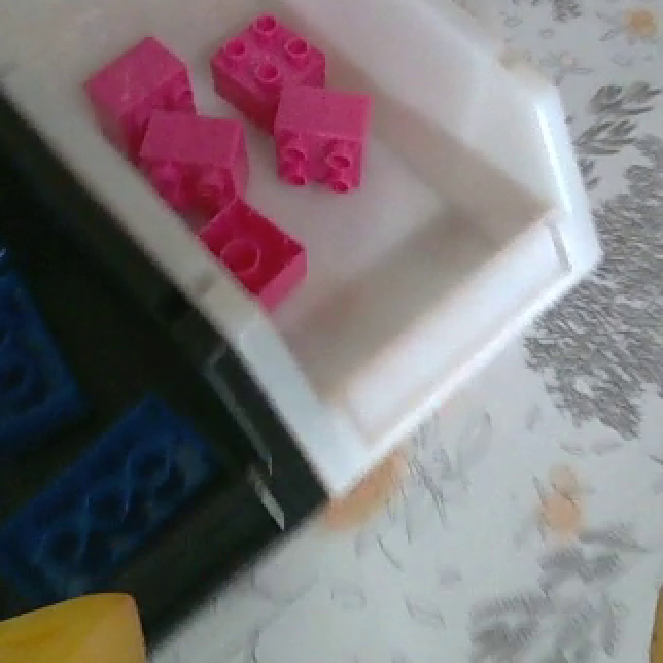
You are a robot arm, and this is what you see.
> Which sits closer to the frame's right border: the blue lego @ (83,528) or the magenta brick @ (262,60)?
the magenta brick
> If I nudge the blue lego @ (83,528) closer to the magenta brick @ (262,60), which way does it travel in the photo, right or left?
right
> Tearing strips off a print of this image starting at its top, which of the magenta brick @ (262,60) or the blue lego @ (83,528) is torn away first?
the magenta brick
> If a level laser beam moves upward across the image from its bottom, which of the blue lego @ (83,528) or the blue brick @ (11,384) does it cross first?
the blue lego
> Within the frame, could more equal-width items be lined up side by side to the right of the blue brick @ (11,384) than to its left?
yes
